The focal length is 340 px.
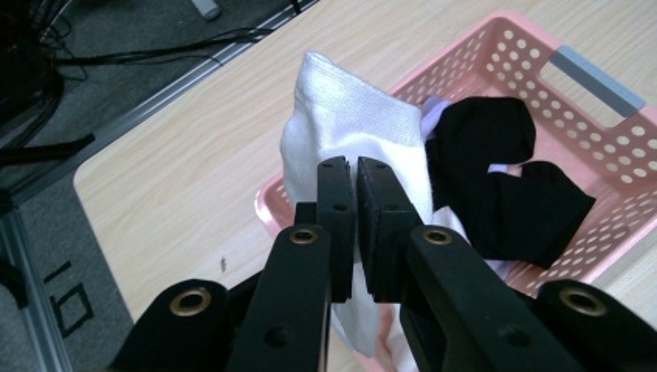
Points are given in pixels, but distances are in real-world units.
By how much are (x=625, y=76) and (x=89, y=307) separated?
135.2 centimetres

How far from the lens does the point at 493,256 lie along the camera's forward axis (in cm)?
30.0

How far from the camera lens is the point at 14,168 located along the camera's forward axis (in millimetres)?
1178

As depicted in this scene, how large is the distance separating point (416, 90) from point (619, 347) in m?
0.300

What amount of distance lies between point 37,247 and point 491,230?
140.3 centimetres

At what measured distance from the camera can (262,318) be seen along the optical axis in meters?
0.053

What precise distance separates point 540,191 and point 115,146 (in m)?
0.483

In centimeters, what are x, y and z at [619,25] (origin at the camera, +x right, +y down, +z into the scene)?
(32.9, -18.2, 37.9)

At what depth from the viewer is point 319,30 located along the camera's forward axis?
0.432 m

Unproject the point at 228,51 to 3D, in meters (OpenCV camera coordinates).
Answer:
(-0.372, -0.500, 1.247)

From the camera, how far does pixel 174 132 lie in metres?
0.416

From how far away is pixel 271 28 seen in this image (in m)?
1.244

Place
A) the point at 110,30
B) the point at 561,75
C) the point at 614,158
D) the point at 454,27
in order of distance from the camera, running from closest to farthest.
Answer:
the point at 614,158 → the point at 561,75 → the point at 454,27 → the point at 110,30

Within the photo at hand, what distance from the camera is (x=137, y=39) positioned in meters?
1.331

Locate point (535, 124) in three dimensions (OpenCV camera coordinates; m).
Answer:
(0.219, -0.065, 0.353)

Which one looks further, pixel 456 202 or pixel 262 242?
pixel 262 242

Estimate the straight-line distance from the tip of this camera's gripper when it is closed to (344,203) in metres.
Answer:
0.023

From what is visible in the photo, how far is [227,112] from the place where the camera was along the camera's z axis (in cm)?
41.4

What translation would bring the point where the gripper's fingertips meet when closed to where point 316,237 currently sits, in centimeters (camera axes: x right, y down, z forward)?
(-1.2, 1.0, -3.6)

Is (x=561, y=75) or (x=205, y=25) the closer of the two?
(x=561, y=75)

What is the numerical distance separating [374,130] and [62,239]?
1.350m

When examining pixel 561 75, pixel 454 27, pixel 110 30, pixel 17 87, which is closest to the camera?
pixel 561 75

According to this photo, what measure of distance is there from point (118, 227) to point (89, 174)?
87mm

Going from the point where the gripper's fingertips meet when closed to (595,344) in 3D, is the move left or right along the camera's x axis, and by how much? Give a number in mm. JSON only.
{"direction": "right", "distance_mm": 31}

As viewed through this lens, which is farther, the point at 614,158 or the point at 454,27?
the point at 454,27

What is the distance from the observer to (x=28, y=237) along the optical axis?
44.87 inches

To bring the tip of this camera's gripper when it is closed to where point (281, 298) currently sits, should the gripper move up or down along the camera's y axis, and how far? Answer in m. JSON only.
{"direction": "down", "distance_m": 0.017}
